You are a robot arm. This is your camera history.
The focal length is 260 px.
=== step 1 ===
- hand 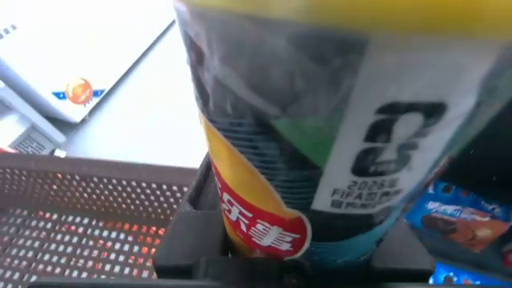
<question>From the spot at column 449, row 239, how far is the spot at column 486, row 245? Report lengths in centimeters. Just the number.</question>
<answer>5.5</answer>
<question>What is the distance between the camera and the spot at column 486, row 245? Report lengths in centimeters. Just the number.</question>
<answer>46.7</answer>
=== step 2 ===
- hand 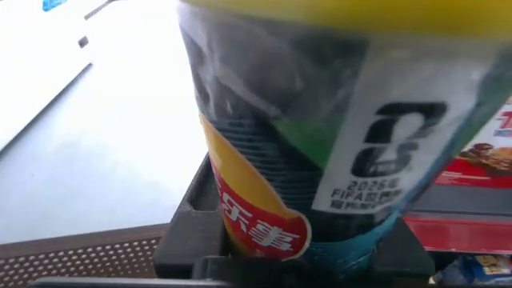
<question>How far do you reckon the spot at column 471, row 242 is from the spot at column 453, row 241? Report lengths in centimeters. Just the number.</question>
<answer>1.9</answer>
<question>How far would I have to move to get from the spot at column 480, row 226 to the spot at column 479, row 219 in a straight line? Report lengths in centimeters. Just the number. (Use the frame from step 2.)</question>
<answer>0.8</answer>
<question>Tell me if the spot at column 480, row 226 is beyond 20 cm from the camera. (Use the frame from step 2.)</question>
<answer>yep</answer>
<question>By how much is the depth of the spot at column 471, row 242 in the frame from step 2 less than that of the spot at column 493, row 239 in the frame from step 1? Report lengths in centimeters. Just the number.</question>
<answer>16.9</answer>
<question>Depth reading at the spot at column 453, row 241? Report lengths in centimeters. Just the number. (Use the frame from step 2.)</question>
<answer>28.7</answer>
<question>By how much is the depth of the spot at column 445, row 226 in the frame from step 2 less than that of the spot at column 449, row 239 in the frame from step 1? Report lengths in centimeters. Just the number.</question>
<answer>20.5</answer>
